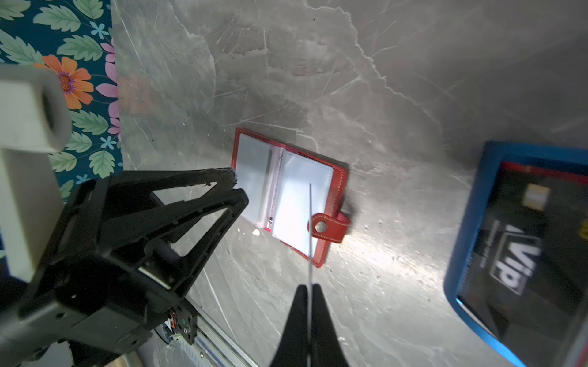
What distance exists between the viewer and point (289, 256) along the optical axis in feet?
0.81

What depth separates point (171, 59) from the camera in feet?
1.11

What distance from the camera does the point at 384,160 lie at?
0.17 m

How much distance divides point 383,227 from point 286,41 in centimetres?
19.7

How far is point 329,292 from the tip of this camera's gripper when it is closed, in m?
0.14

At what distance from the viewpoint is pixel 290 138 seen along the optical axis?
0.738 ft

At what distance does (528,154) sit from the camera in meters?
0.11

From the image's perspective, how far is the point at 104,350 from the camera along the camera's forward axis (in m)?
0.12

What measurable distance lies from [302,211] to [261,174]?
70 mm

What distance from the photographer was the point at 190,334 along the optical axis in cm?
40.5

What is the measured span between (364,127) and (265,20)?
159mm

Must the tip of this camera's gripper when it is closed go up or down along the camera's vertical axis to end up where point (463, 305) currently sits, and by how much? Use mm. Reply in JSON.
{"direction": "down", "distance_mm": 27}

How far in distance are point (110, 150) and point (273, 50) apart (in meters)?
0.63

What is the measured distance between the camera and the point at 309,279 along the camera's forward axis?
0.22 m

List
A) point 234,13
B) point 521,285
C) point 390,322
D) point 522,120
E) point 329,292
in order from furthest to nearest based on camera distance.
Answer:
1. point 234,13
2. point 329,292
3. point 390,322
4. point 522,120
5. point 521,285

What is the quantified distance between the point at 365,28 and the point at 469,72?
84 mm

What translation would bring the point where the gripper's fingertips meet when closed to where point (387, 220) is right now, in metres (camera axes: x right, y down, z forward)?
(0.073, -0.017, 0.084)

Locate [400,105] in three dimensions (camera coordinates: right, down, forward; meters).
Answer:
(0.077, -0.054, 0.163)

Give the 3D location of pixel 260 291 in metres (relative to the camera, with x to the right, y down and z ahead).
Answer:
(-0.059, 0.145, 0.285)

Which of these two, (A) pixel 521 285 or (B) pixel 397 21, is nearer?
(A) pixel 521 285

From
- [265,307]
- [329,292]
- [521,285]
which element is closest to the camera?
[521,285]

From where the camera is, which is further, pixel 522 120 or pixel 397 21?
pixel 397 21

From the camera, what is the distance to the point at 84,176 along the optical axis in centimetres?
55.4

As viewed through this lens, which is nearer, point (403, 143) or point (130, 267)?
point (130, 267)

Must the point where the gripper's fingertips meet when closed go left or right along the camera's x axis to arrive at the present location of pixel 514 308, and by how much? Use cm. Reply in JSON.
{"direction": "right", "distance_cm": 11.1}

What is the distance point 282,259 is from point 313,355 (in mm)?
199

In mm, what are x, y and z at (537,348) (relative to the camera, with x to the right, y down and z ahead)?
(112, 76, 98)
